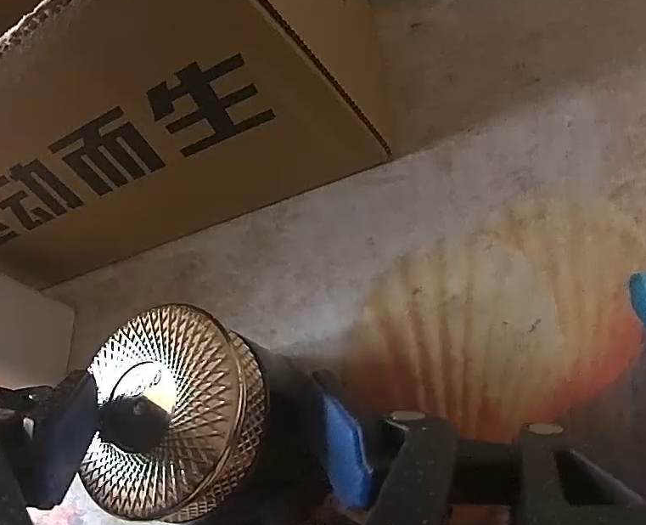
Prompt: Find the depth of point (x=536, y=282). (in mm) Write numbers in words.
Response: One hundred sixty-two millimetres

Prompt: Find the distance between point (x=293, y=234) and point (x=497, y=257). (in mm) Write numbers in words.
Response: Seventy-two millimetres

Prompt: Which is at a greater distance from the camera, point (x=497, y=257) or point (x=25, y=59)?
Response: Point (x=497, y=257)

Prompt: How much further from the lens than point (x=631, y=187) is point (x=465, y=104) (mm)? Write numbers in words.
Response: Thirty-nine millimetres

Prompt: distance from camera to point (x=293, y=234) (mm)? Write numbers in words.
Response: Two hundred twelve millimetres

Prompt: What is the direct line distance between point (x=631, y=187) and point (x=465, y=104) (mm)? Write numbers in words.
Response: Sixty-two millimetres

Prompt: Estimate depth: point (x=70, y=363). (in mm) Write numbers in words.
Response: Two hundred forty-five millimetres

